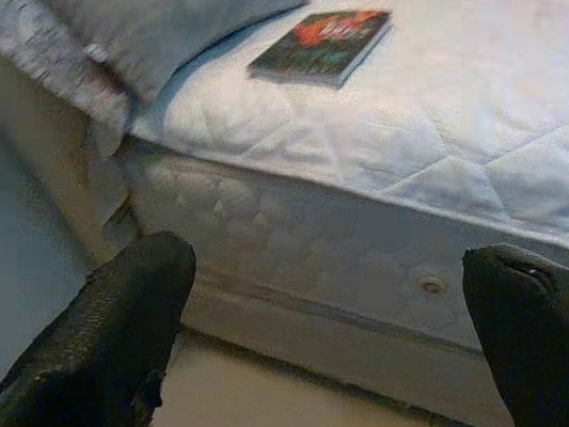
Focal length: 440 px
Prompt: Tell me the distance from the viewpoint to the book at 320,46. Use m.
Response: The book at 320,46 has a depth from the camera of 0.610 metres.

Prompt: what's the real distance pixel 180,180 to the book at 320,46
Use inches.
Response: The actual distance between pixel 180,180 and the book at 320,46 is close to 10.7 inches.

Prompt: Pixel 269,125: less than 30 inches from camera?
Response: yes

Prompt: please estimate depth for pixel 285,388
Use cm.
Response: Relative to the camera, pixel 285,388 sits at a depth of 84.9 centimetres.

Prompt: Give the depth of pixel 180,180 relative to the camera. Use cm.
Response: Pixel 180,180 appears at a camera distance of 62.4 centimetres.

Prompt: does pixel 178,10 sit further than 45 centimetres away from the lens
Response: yes

